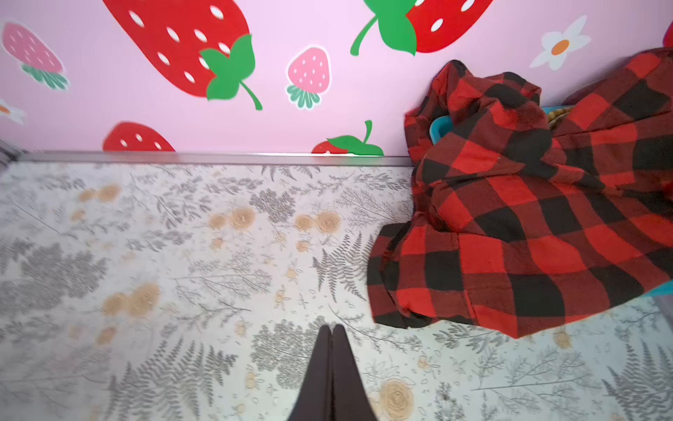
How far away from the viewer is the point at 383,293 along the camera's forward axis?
0.324 m

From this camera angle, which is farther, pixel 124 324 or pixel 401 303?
pixel 124 324

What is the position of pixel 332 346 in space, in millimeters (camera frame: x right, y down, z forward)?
(0, 45, 80)

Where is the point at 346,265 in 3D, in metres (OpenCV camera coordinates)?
(0.022, 0.087, 0.367)

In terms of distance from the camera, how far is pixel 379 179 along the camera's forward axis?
446mm

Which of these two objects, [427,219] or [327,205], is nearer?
[427,219]

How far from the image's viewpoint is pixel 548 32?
1.007 ft

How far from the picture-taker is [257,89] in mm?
387

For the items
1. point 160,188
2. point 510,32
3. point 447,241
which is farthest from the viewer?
point 160,188

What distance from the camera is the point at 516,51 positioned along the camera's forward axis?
0.327 metres

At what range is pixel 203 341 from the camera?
0.317 meters

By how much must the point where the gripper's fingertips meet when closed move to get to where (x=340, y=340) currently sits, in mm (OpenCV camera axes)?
(4, -6, -12)

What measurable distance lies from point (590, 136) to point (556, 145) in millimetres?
42

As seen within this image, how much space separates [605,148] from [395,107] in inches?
10.98

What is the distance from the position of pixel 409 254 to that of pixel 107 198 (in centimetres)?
52.9

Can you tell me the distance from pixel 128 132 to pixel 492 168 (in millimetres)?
631

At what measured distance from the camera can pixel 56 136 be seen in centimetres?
47.6

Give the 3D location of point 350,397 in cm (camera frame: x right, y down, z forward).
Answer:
(0.5, 4.6, 6.1)

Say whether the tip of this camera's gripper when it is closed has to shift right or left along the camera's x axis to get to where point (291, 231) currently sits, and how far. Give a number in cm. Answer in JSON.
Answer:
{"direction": "left", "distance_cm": 6.8}

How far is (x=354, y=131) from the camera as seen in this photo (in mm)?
445

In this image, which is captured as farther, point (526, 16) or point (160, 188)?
point (160, 188)

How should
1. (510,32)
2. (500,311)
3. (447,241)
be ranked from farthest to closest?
(510,32) → (447,241) → (500,311)

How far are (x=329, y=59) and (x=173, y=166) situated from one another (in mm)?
356

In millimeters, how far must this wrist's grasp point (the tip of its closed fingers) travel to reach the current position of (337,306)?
258

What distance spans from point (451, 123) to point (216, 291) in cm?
41.9

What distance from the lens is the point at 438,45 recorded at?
32.5cm

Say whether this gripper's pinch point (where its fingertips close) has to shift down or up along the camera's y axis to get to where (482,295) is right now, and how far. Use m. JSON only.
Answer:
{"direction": "down", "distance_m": 0.036}
